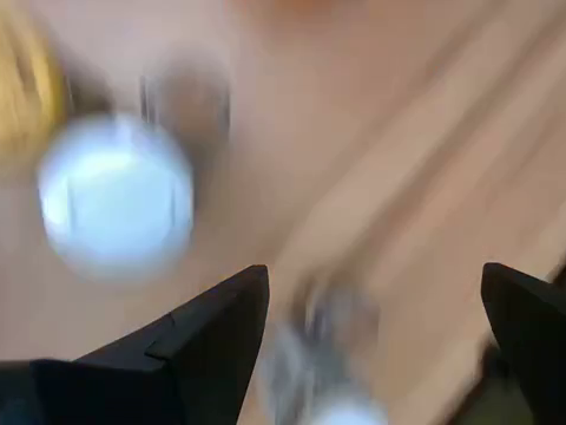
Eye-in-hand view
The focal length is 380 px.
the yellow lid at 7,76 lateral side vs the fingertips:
left
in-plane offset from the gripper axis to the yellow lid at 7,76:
10.1 cm left and 5.6 cm up
